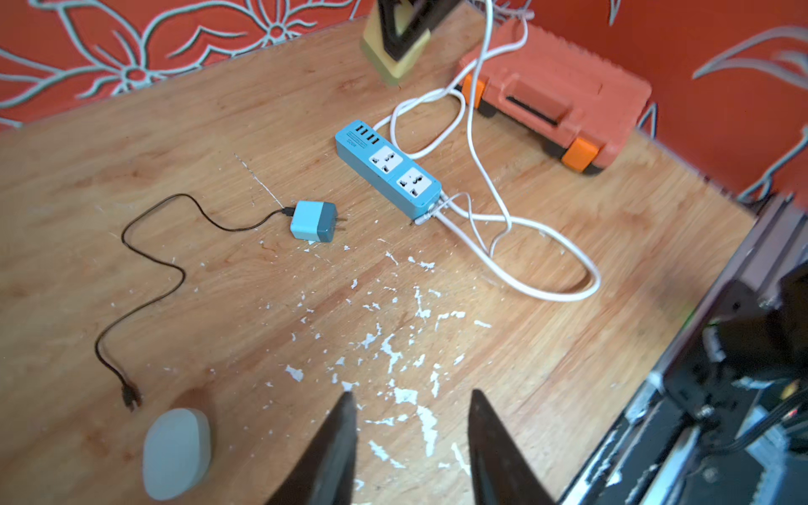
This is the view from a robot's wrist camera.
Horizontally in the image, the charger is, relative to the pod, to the right.
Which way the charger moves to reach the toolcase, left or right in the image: right.
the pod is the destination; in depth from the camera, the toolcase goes closer
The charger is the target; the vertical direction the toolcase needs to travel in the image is down.
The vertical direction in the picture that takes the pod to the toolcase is up.
